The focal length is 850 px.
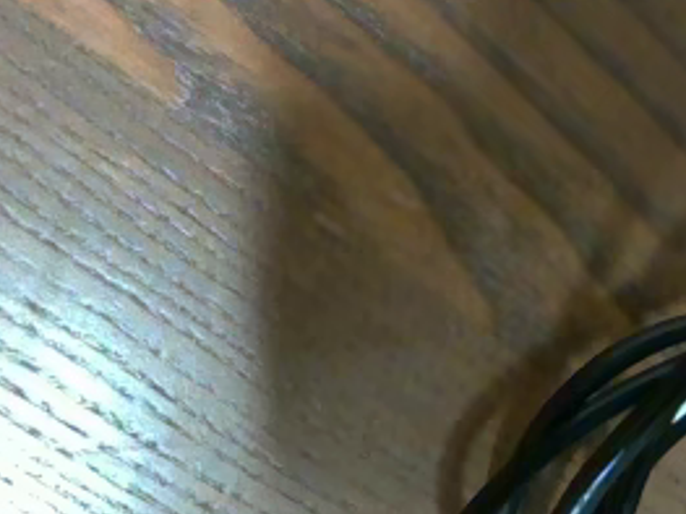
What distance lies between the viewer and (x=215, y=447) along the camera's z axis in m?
0.142

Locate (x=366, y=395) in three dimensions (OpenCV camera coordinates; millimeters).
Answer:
(4, 23, 142)

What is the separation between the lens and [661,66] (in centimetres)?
13.9

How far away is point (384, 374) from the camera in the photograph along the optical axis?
0.466 feet

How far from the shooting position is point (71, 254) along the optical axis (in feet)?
0.449

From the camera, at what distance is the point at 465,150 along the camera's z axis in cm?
13.8

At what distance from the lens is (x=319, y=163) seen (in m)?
0.137

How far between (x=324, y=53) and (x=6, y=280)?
0.060m

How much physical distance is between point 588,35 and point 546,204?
0.028 metres

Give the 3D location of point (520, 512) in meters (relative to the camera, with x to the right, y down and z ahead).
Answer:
(0.032, 0.045, 0.146)

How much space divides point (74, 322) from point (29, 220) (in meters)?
0.017

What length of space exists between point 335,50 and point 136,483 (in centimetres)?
7.7

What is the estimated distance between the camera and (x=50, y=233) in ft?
0.447

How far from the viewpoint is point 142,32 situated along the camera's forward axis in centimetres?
13.3

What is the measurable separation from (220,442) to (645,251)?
0.079 meters

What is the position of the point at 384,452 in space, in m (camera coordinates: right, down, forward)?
(0.007, 0.034, 0.144)

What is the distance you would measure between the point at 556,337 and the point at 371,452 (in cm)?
3.7

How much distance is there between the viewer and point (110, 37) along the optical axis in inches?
5.25
